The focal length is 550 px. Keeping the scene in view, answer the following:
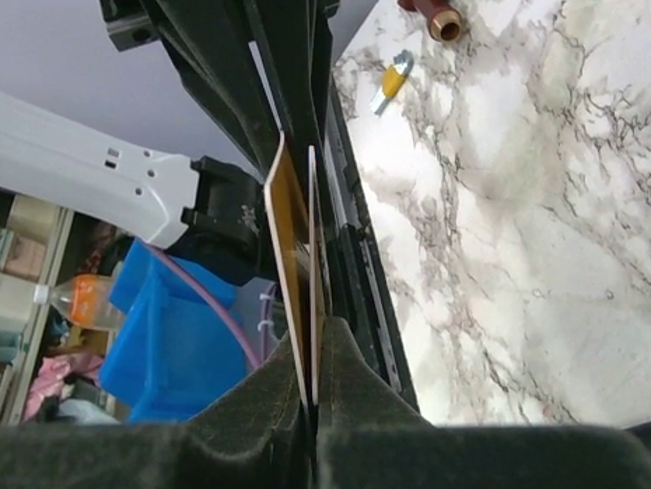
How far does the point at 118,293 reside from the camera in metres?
0.80

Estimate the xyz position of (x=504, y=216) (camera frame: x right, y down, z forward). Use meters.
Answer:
(0.114, -0.018, 0.346)

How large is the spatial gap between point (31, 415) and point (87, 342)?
1.111 ft

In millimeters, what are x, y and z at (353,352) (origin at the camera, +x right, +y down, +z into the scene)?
(6, 22, 112)

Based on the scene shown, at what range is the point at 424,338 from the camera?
0.38 meters

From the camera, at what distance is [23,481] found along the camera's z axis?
0.03 metres

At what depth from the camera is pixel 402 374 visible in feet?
1.28

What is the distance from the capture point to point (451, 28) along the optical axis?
0.44 meters

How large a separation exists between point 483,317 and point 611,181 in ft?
0.35

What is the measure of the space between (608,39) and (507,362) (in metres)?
0.20

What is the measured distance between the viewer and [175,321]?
60.1cm

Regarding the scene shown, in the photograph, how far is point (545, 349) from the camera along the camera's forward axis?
0.960 feet

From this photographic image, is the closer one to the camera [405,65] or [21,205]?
[405,65]

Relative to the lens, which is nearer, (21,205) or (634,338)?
(634,338)

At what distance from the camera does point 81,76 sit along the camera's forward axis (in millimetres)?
676

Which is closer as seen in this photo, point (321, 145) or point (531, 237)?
point (321, 145)

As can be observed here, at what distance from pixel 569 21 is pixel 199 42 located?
0.29 metres

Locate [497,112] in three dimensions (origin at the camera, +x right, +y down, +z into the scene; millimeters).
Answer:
(120, -91, 378)

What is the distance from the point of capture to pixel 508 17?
0.40 metres

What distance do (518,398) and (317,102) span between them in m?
0.21

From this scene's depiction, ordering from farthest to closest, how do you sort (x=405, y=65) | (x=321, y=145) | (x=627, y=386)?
1. (x=405, y=65)
2. (x=627, y=386)
3. (x=321, y=145)

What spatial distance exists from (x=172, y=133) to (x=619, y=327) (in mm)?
632

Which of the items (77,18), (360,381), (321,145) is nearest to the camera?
(360,381)
